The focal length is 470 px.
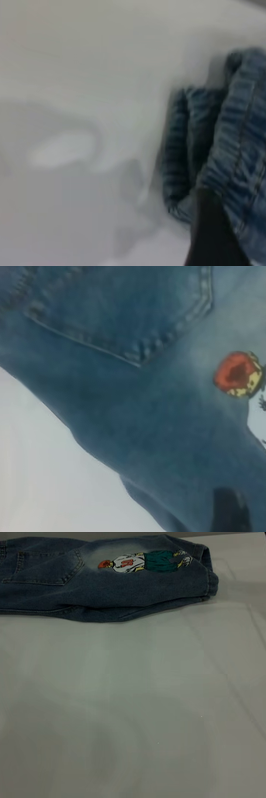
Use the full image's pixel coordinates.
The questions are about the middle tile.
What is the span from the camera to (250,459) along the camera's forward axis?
0.804 feet

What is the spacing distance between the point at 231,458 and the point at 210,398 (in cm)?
3.7

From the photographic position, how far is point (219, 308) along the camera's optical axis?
0.280 metres

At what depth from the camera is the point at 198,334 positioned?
0.285m

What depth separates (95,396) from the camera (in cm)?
32.9

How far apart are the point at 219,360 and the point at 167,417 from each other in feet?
0.154

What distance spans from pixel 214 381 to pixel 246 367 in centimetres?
2.1

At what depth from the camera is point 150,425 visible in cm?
28.9

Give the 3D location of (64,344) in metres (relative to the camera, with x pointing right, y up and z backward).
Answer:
(-0.050, 0.040, -0.348)

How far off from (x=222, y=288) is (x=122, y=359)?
0.082m

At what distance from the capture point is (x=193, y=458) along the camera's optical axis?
26.4cm

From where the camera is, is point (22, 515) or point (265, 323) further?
point (22, 515)

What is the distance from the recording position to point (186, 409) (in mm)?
275

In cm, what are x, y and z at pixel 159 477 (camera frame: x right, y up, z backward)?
(1.6, -4.6, -27.9)

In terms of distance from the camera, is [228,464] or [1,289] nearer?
[228,464]

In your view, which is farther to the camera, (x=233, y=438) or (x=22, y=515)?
(x=22, y=515)

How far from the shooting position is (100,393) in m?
0.327

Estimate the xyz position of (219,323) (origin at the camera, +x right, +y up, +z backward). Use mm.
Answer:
(51, 45, -277)

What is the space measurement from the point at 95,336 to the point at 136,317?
35mm

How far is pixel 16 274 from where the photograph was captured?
40.0 centimetres

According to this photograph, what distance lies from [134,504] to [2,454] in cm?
13.8
